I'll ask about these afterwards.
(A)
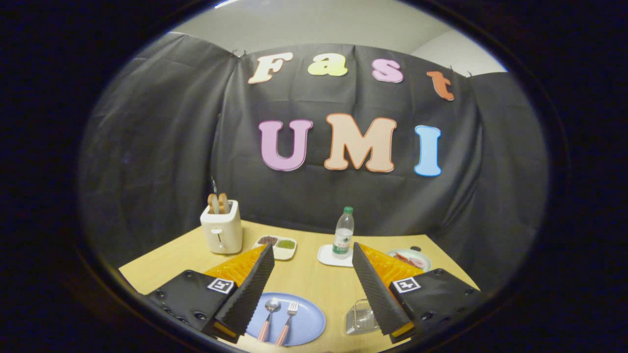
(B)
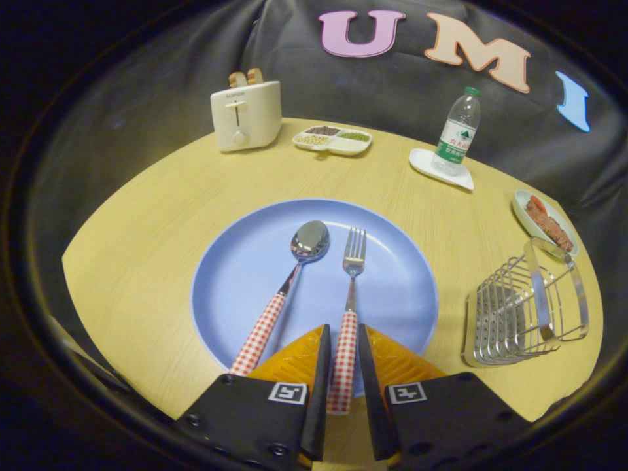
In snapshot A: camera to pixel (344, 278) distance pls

About 0.413 metres

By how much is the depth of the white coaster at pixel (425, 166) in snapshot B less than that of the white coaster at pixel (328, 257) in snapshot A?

0.160 metres

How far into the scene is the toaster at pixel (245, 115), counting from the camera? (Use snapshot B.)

About 0.331 metres

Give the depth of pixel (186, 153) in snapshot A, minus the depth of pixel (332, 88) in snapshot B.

0.142 metres

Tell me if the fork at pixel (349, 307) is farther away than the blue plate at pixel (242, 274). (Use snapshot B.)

No

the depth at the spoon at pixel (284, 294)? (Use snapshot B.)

About 0.160 metres

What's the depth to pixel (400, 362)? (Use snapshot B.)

About 0.082 metres

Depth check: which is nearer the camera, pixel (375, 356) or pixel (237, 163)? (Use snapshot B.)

Pixel (375, 356)

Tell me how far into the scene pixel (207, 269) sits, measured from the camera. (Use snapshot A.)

About 0.344 metres

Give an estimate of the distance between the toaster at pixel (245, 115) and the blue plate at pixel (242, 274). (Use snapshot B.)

About 0.340 metres

